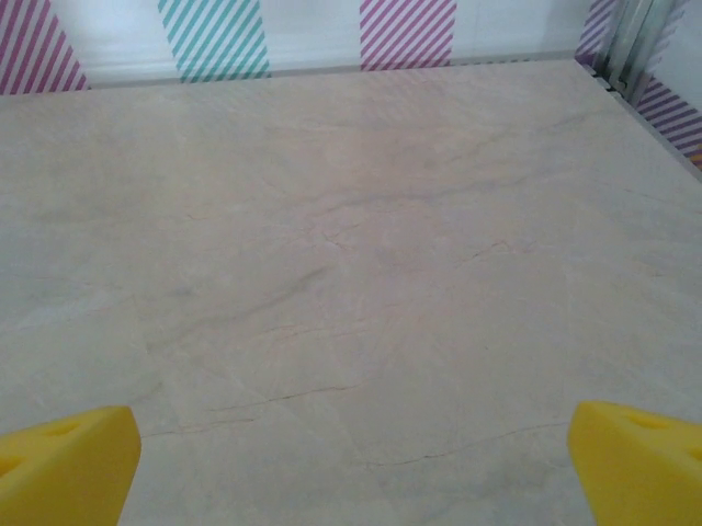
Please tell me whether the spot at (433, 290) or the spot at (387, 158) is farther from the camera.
the spot at (387, 158)

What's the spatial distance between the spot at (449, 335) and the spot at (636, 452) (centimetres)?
12.9 cm

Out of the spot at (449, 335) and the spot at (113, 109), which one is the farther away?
the spot at (113, 109)

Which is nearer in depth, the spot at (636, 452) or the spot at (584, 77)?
the spot at (636, 452)

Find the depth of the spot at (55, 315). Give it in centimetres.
21.9 cm

